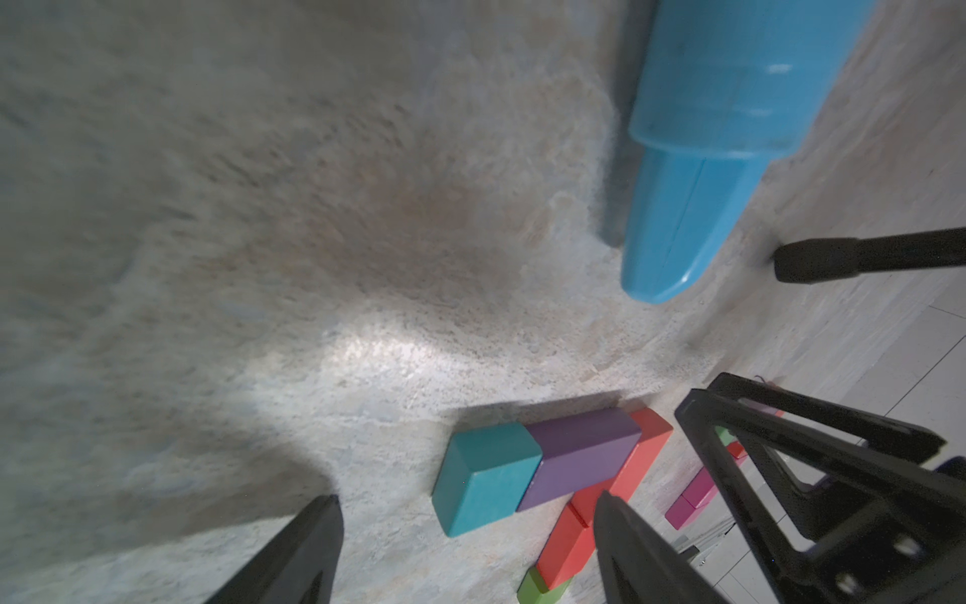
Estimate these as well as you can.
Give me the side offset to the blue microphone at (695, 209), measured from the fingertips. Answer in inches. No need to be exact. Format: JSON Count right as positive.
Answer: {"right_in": 2}
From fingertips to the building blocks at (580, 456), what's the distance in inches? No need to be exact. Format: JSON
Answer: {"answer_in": 2}
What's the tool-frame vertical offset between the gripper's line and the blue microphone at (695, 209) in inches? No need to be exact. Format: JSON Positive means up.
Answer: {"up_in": 3}
